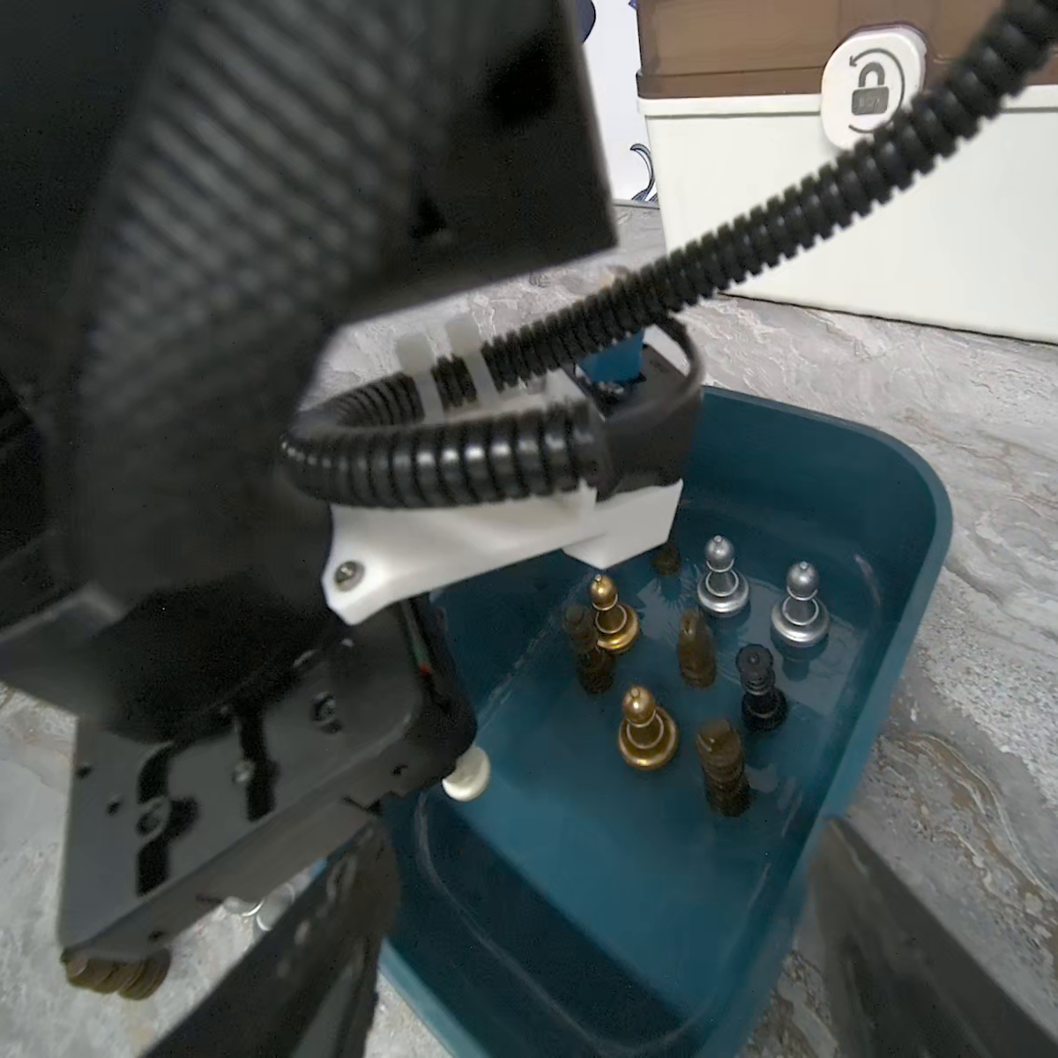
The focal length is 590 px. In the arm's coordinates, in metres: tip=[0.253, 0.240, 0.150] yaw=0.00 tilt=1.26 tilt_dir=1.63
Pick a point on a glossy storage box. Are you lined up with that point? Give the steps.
Glossy storage box: pixel (600, 909)
Where the gripper would land, going straight down: (687, 1009)
Error right in the image ≈ -0.029 m
Error up in the image ≈ 0.027 m
Image right, in the arm's axes = (cos(yaw), sin(yaw)) = (cos(0.00), sin(0.00)) = (1.000, 0.000)
Image up, in the arm's axes = (-sin(yaw), cos(yaw)) = (0.000, 1.000)
Move = error right · image right + error up · image up = -0.029 · (1.000, 0.000) + 0.027 · (0.000, 1.000) = (-0.029, 0.027) m
New position = tip + move = (0.253, 0.240) + (-0.029, 0.027) = (0.224, 0.267) m
Length of the move = √((-0.029)² + 0.027²) = 0.040 m
Lined up (within 0.02 m)? 0.040 ≥ 0.02, so no
